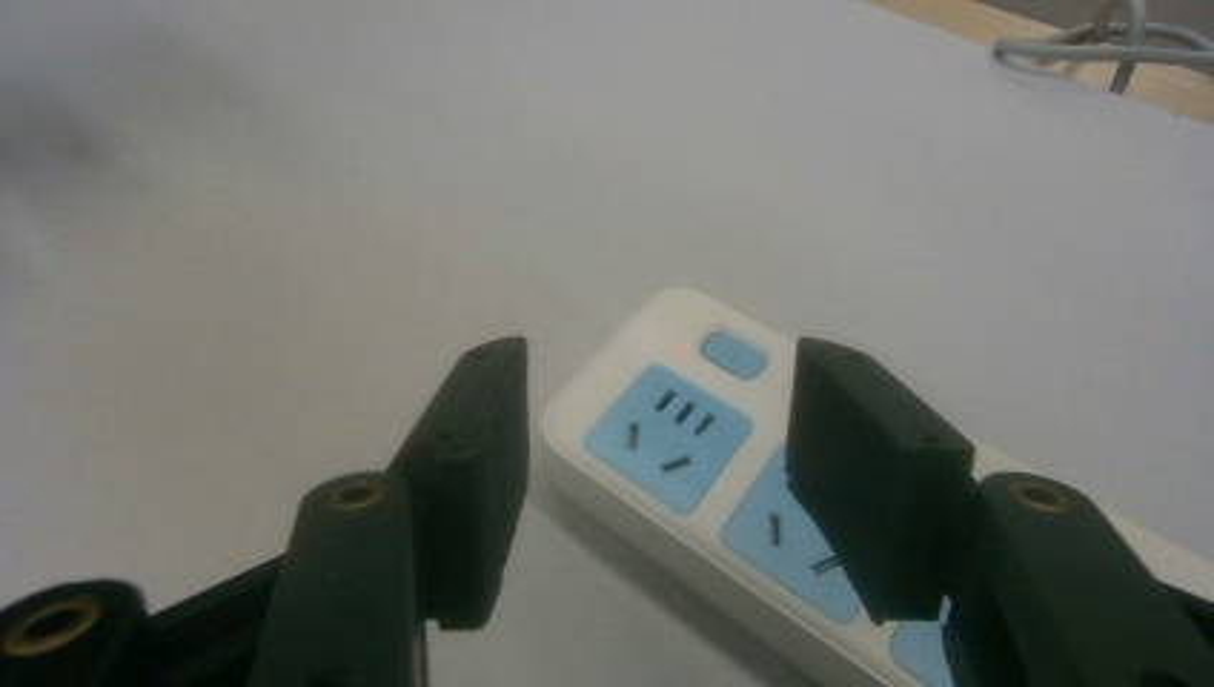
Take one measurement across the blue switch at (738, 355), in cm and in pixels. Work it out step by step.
Real span ~ 1.9 cm
Opposite edges: (704, 339), (763, 368)
Apparent span = sqrt((763 - 704)**2 + (368 - 339)**2) = 66 px
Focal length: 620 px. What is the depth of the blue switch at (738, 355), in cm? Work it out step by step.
Distance from the camera = focal length * real span / apparent span = 620 * 1.9 / 66 = 17.8 cm
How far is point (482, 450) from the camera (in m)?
0.072
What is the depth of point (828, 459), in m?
0.088
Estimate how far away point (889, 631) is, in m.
0.134
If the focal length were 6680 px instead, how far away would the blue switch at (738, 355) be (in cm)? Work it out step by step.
Distance from the camera = focal length * real span / apparent span = 6680 * 1.9 / 66 = 192.3 cm
